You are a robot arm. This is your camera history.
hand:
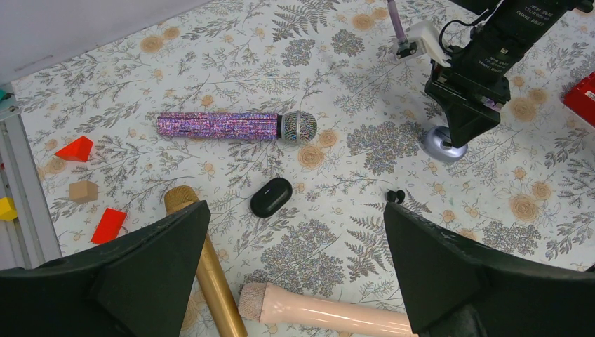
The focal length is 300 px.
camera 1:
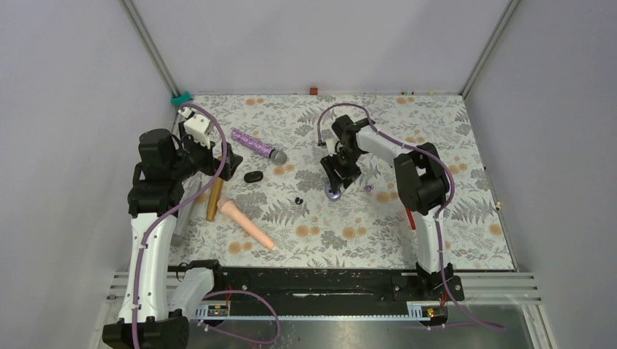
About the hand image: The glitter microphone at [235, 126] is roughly 3.8 centimetres across.
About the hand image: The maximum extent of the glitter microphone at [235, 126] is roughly 23.6 centimetres.
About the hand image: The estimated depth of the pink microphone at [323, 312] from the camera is 36.2 centimetres.
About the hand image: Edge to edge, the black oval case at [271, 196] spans 3.8 centimetres.
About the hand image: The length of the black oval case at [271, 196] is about 6.7 centimetres.
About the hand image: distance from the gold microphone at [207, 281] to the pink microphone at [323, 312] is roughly 14.8 centimetres
